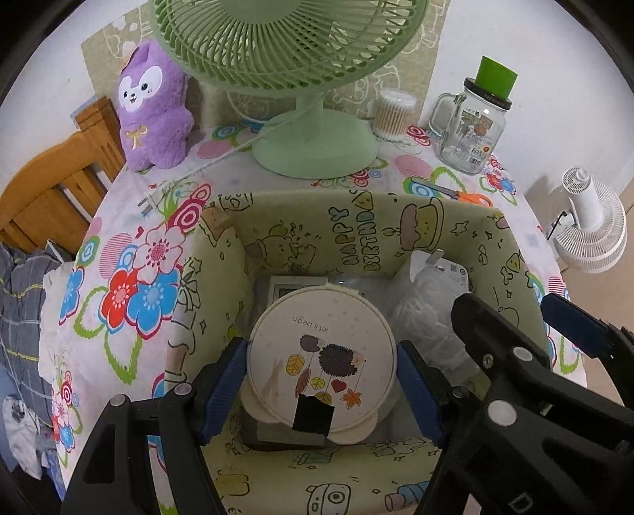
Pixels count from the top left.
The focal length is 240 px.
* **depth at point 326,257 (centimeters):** 16.9
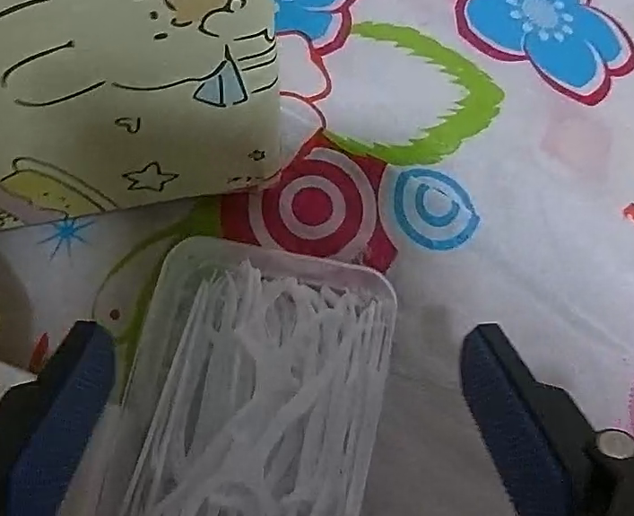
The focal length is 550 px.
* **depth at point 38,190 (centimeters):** 13.0
